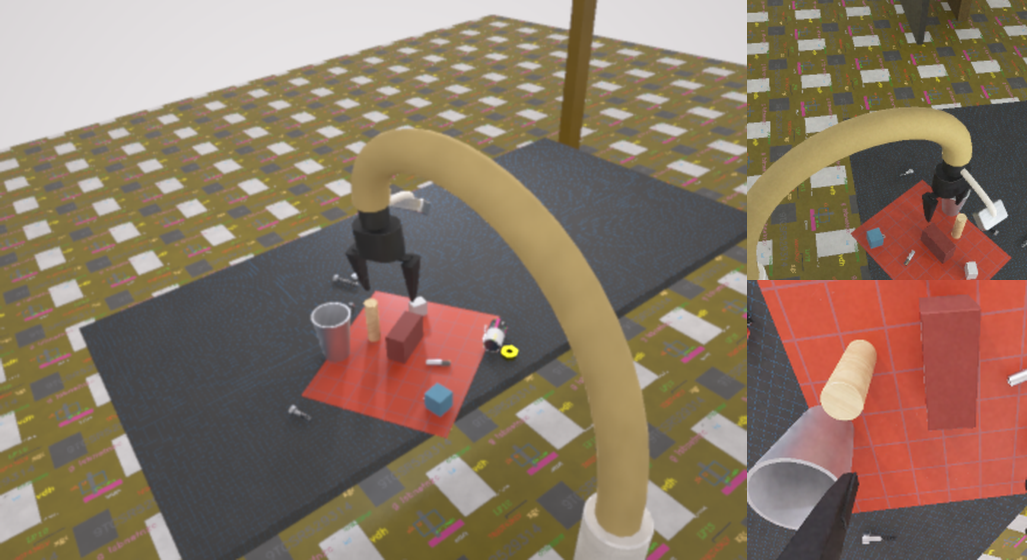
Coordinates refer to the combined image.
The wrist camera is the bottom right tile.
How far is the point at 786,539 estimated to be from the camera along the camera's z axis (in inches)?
15.43

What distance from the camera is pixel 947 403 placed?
8.45 inches

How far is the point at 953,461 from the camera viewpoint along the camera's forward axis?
308mm

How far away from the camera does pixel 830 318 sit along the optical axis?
0.249 metres

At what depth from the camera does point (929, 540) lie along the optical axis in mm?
378

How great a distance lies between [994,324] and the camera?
23.8 centimetres
